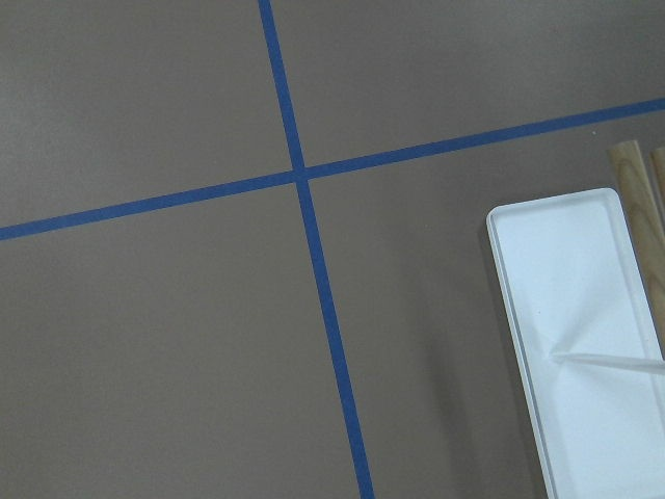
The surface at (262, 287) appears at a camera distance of 374 mm.
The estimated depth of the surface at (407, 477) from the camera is 355 mm.
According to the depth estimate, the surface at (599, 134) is 397 mm from the camera.
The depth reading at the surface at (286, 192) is 386 mm.
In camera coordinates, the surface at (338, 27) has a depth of 408 mm.
